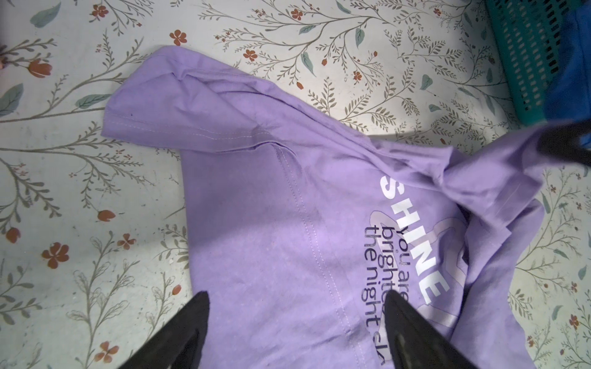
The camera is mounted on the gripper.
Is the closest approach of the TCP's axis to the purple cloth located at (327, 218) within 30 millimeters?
no
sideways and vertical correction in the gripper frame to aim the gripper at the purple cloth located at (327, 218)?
right 36 millimeters, down 42 millimeters
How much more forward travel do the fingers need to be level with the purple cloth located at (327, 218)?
123 millimeters
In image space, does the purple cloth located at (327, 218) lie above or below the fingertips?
above
